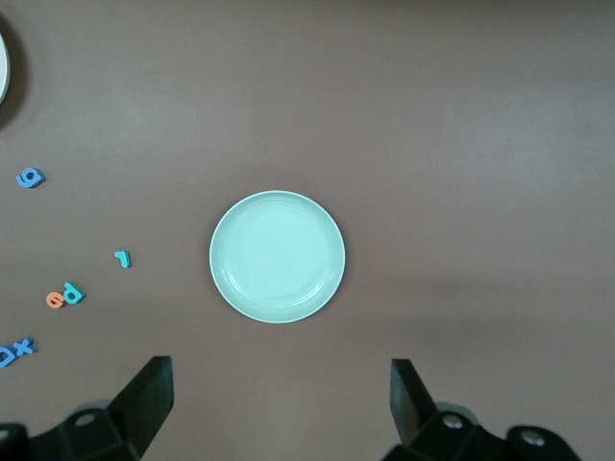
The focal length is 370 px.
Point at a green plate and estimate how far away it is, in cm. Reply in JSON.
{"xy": [277, 256], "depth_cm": 56.5}
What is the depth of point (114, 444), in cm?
9.8
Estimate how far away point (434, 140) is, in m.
0.552
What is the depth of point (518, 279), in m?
0.581
